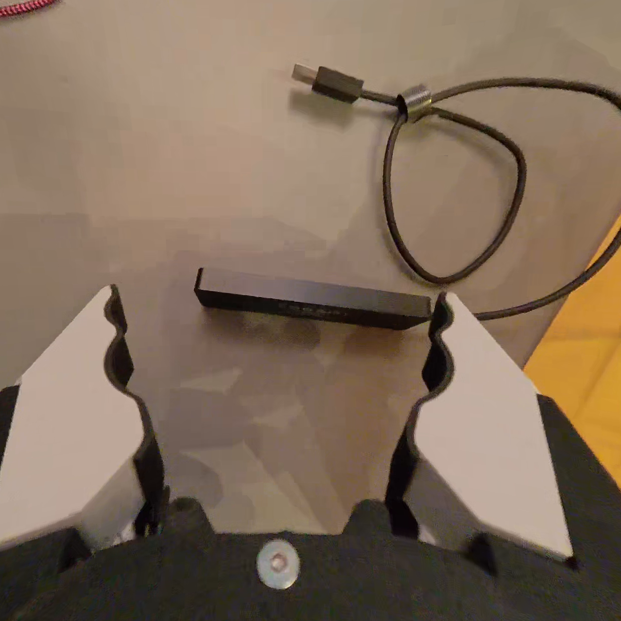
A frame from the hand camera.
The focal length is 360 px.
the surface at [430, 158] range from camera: 21 cm
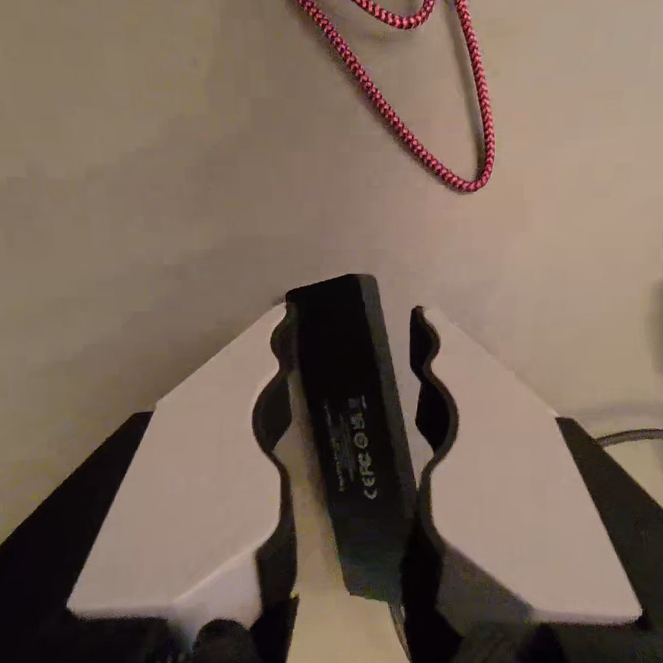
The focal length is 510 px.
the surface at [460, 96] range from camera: 19 cm
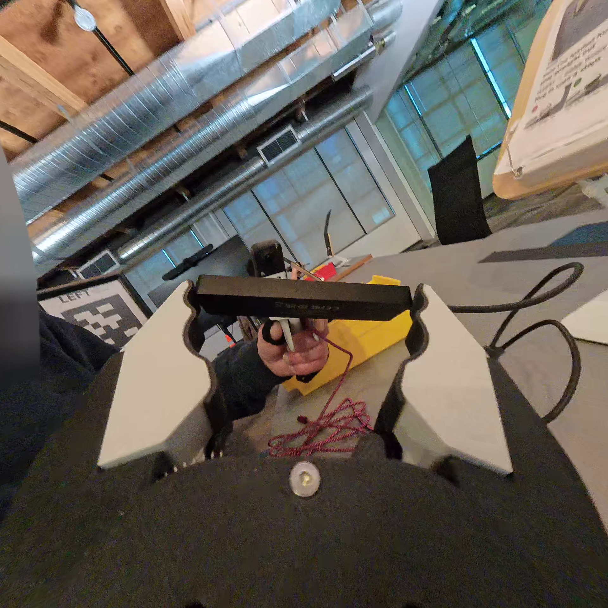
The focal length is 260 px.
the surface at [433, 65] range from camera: 495 cm
